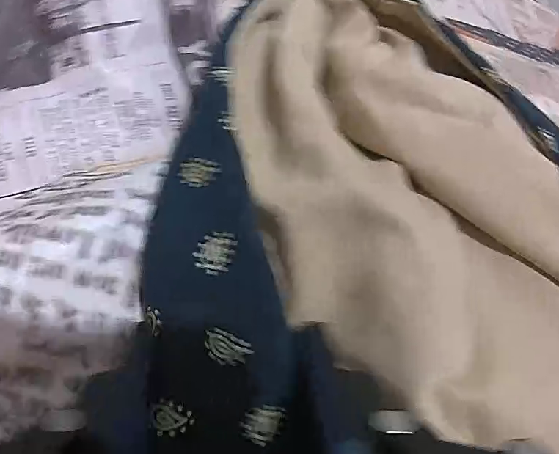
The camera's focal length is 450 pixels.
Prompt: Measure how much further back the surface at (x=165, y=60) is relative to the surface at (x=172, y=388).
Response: 3.6 inches

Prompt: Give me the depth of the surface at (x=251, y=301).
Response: 4.4 inches

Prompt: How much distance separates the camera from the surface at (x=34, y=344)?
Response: 4.3 inches

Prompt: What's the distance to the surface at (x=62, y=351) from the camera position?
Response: 4.3 inches

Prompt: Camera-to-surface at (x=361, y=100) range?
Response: 6.0 inches

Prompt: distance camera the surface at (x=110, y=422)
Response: 2.9 inches

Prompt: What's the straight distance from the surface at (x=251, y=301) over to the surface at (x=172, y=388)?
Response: 1.2 inches

